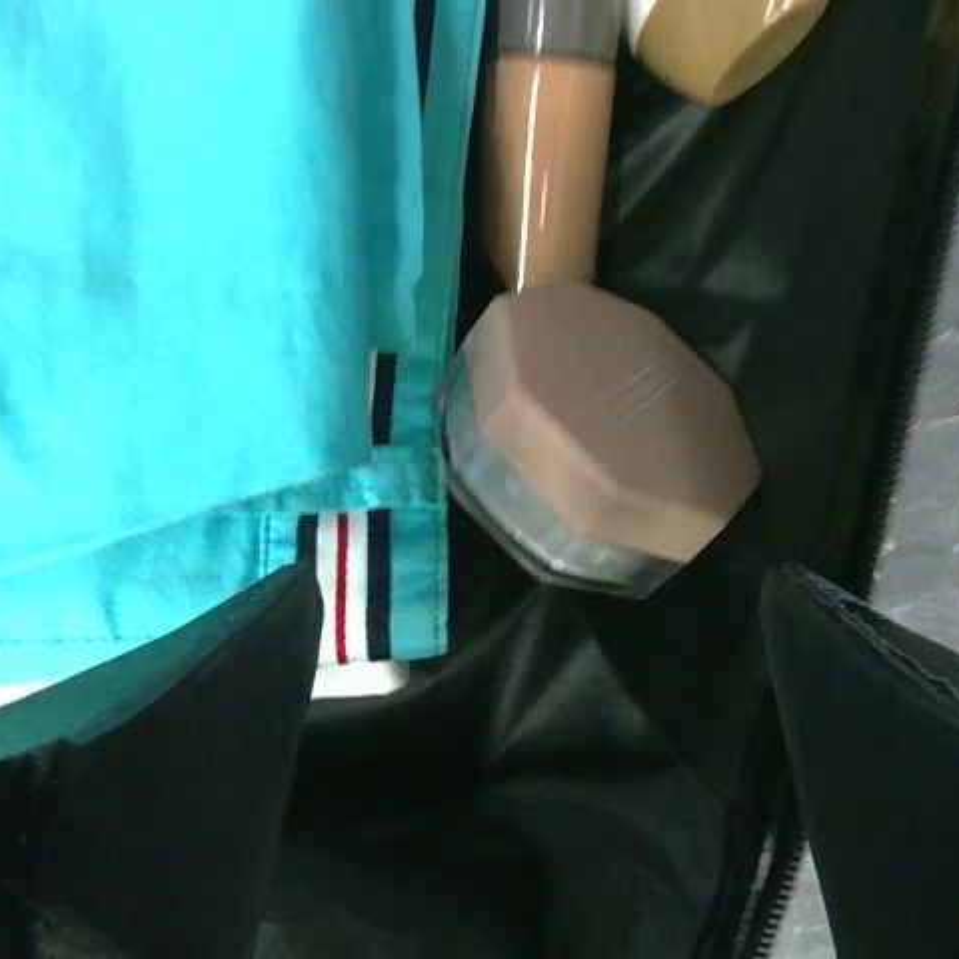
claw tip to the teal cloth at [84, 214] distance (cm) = 10
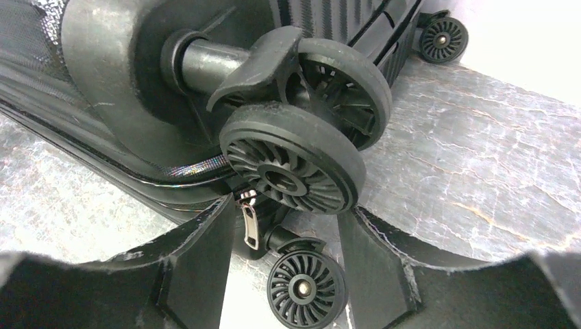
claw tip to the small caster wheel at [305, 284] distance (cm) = 9
